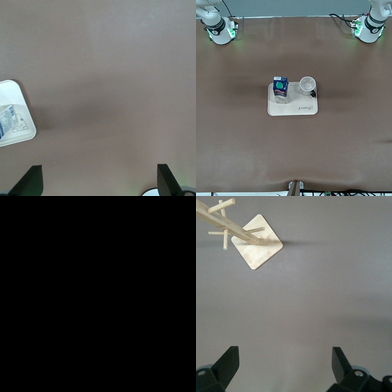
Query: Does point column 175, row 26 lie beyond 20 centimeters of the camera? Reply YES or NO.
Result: YES
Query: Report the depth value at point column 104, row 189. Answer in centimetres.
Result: approx. 75.8 centimeters
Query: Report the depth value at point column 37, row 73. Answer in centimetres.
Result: approx. 65.8 centimeters
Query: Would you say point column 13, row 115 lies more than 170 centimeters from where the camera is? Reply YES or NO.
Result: NO
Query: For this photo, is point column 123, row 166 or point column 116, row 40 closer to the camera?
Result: point column 116, row 40
